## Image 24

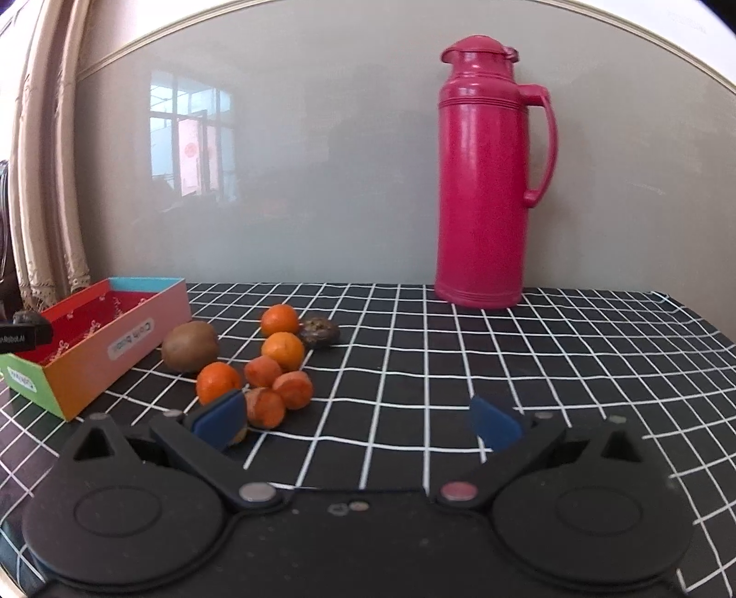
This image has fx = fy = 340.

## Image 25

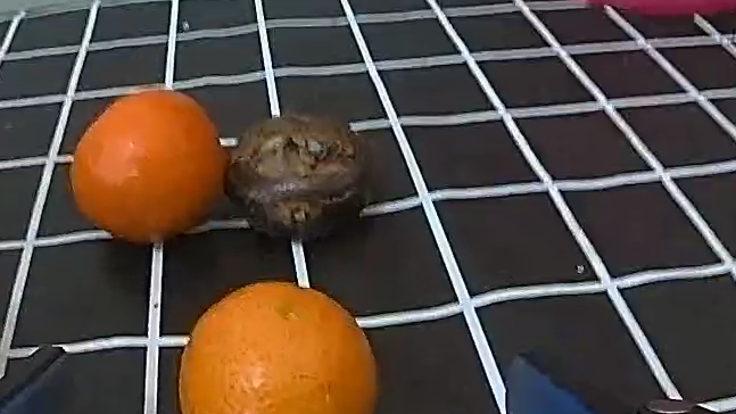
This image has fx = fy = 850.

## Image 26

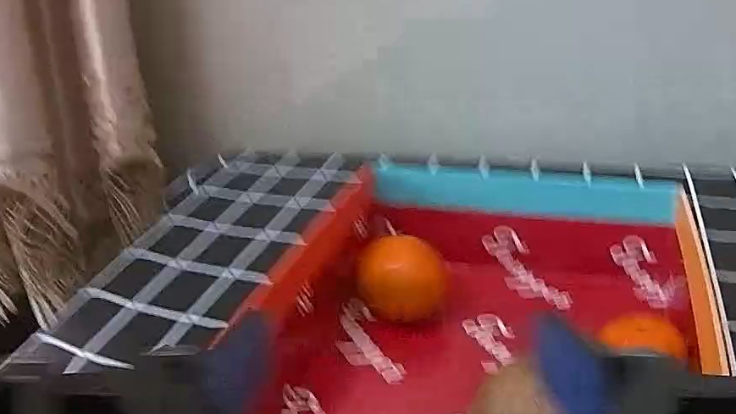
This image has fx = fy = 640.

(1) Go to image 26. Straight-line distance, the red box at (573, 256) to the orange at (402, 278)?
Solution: Roughly 9.9 centimeters
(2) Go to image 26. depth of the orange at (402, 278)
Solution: Roughly 30.2 centimeters
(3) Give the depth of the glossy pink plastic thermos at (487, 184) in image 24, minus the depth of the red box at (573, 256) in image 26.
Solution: 6.6 centimeters
